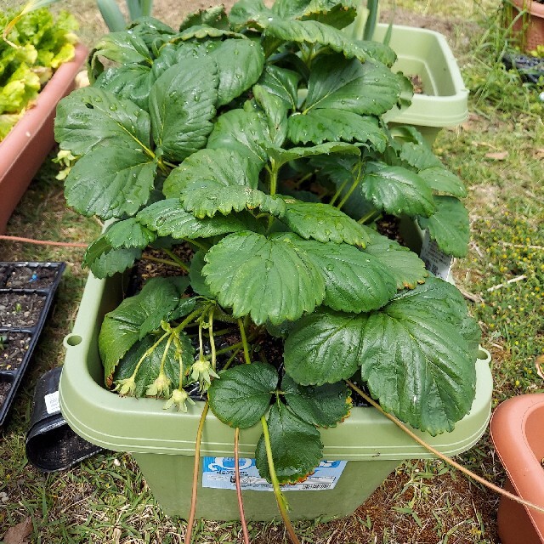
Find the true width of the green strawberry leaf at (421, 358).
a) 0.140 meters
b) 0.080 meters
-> b
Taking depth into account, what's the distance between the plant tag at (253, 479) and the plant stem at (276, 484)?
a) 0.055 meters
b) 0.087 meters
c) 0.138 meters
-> b
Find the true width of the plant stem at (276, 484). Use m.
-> 0.004 meters
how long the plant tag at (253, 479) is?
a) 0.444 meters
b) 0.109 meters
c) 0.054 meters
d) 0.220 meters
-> b
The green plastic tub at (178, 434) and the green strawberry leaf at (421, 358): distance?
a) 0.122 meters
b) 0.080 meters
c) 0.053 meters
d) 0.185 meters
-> d
